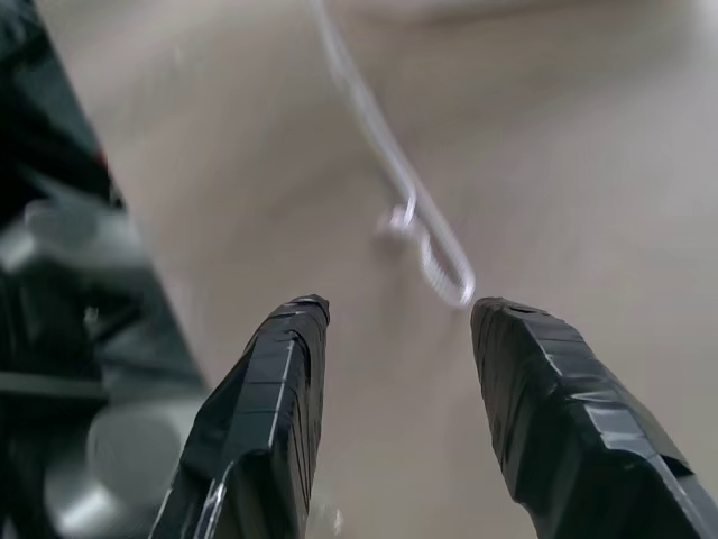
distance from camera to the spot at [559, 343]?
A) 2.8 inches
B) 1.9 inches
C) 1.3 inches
A)
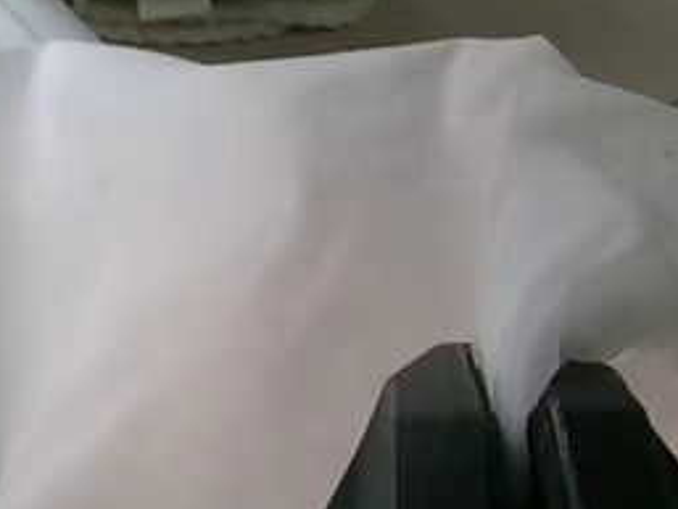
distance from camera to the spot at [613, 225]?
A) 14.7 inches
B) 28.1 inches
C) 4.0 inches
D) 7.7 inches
C)
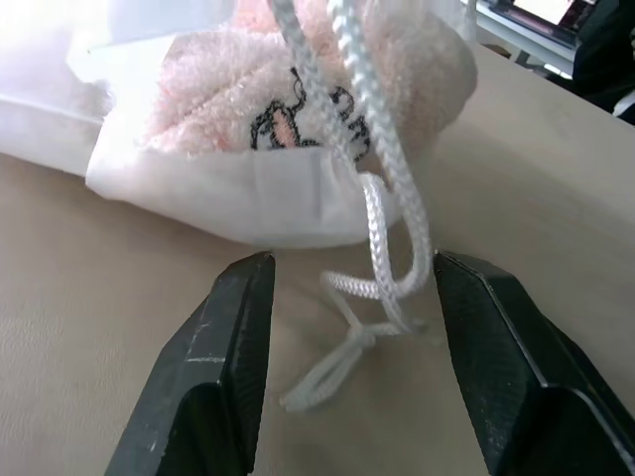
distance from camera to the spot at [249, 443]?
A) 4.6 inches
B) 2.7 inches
B)
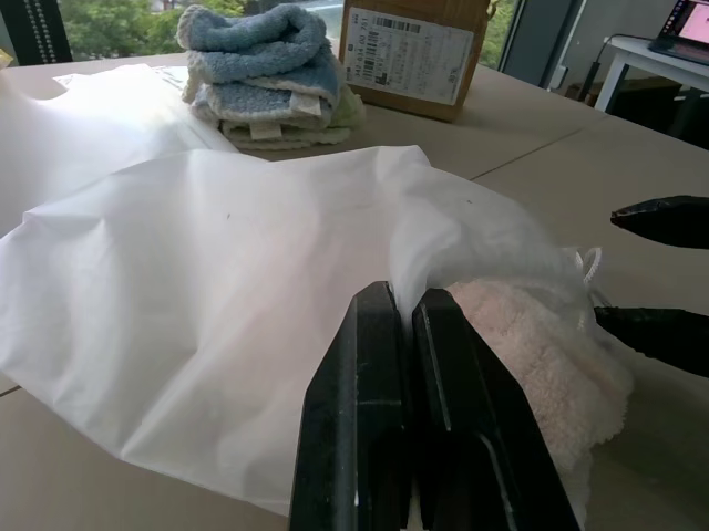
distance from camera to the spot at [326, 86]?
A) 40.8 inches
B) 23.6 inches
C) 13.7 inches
C)
